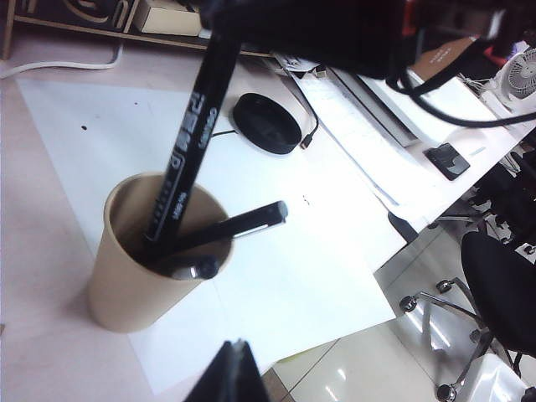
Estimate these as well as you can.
Is the white sheet at pixel (296, 289) to the gripper's left or to its right? -> Right
